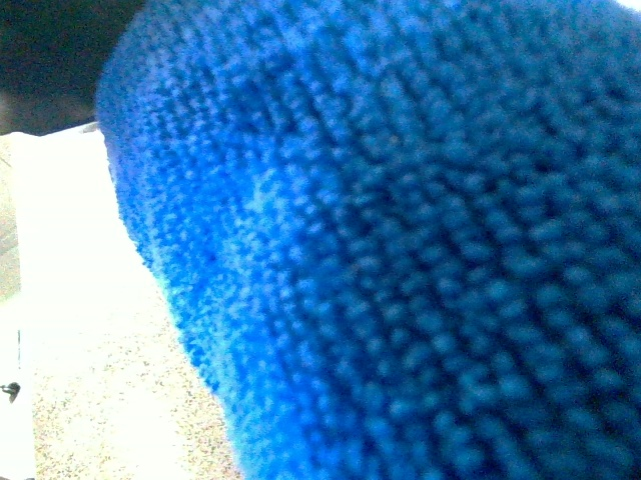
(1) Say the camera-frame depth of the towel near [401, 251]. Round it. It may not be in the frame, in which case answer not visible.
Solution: The camera's distance to the towel near [401, 251] comes out to 2 inches.
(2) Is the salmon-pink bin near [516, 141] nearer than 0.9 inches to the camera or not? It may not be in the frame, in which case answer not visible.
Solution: not visible
